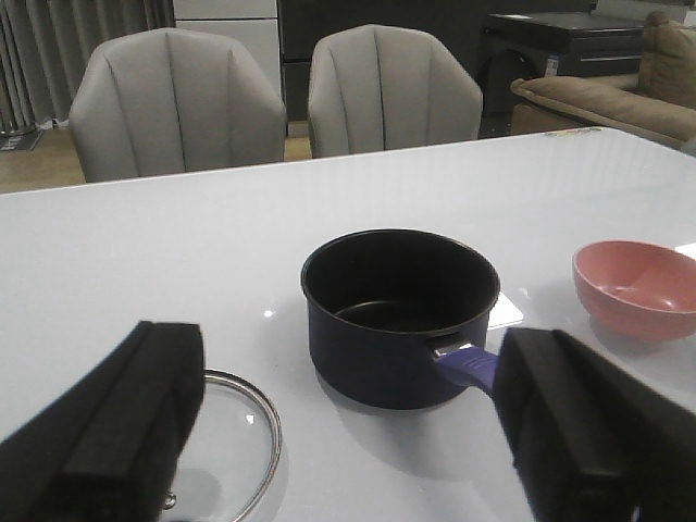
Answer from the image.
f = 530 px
<question>Across the image, toward the pink bowl at (636, 287), which way does the lid need to go? Left or right? Return JSON.</question>
<answer>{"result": "right"}</answer>
<question>From this view, does the pot at (402, 299) appear wider than 28 cm? Return JSON.</question>
<answer>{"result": false}</answer>
<question>Would a person carrying the lid over to the pot at (402, 299) have to move it toward the right or the left side of the photo? Return JSON.</question>
<answer>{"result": "right"}</answer>
<question>To reach the pink bowl at (636, 287), which vertical direction in the picture must the lid travel? Return JSON.</question>
<answer>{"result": "up"}</answer>
